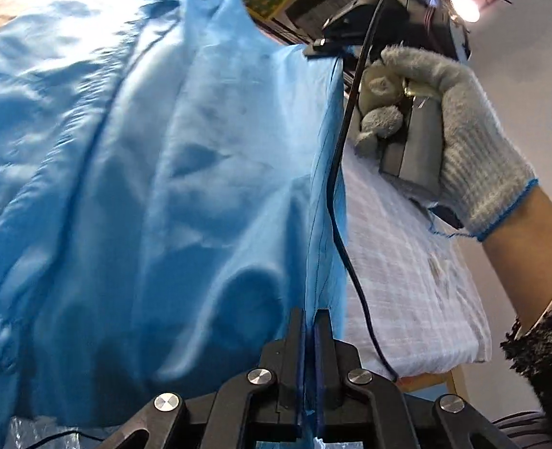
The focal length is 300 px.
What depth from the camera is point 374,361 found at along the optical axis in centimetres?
23.6

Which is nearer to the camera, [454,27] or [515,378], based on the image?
[454,27]

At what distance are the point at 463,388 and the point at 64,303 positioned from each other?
52.83 inches

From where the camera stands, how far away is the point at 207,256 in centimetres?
17.4

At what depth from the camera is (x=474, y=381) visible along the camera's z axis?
0.889 meters

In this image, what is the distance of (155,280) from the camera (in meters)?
0.149

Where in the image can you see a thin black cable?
(335, 230)

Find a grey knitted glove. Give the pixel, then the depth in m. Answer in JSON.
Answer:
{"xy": [455, 131], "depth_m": 0.156}

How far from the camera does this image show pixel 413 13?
0.538 feet

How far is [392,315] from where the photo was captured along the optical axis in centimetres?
27.9

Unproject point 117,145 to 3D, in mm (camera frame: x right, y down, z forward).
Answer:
(-105, -53, 172)

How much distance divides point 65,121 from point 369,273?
0.979 ft

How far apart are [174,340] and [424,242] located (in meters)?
0.441

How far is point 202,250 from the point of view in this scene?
17.5 centimetres

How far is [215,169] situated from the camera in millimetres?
224

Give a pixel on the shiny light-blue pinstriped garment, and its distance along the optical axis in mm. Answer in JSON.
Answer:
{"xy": [127, 189], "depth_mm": 166}

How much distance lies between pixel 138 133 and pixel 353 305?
0.740 feet

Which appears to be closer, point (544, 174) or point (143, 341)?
point (143, 341)

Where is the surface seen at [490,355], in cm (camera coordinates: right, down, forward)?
(44.5, 27.3, 45.7)

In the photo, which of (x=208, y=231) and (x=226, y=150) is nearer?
(x=208, y=231)
